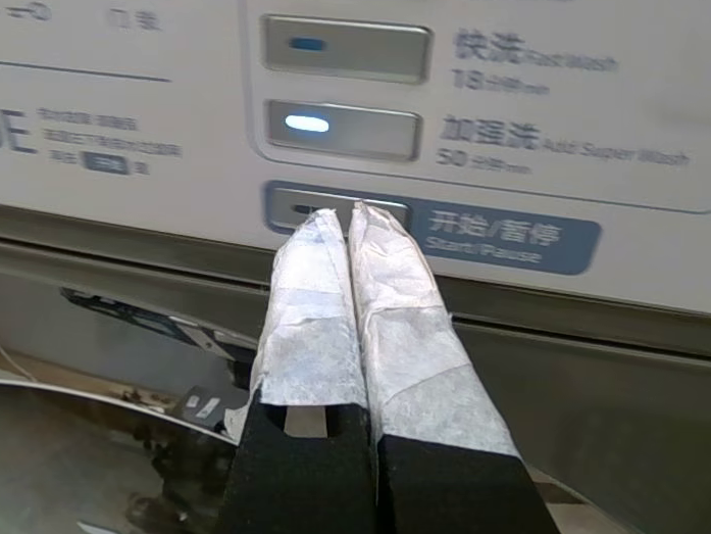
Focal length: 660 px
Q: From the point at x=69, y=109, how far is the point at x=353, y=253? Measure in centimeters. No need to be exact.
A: 8 cm
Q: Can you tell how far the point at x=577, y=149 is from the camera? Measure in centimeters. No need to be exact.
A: 14 cm
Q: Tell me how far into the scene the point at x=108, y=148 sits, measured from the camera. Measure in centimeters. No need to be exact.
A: 15 cm
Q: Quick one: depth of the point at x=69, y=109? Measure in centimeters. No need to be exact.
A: 15 cm
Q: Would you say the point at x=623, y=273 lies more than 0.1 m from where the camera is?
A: yes
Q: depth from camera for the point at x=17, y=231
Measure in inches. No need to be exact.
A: 7 in
